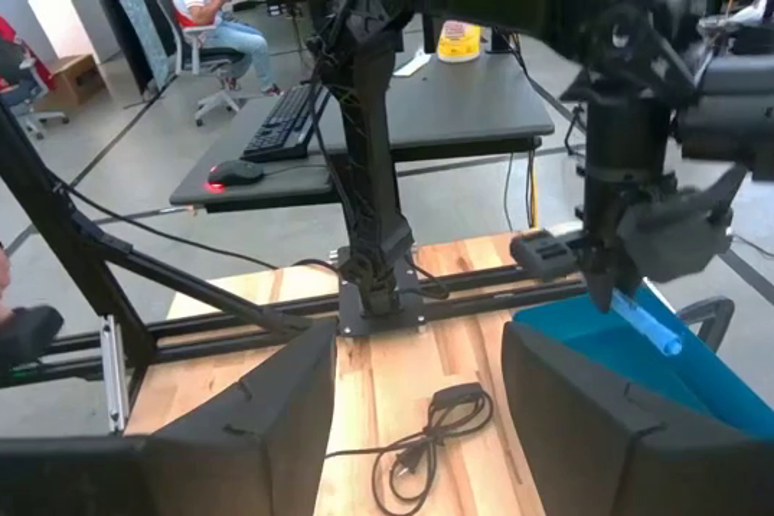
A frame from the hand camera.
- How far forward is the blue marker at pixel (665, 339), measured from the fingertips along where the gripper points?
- 24.5 centimeters
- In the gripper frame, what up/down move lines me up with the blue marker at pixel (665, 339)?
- 14.0 centimeters down
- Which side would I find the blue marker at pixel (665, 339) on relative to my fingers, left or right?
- right
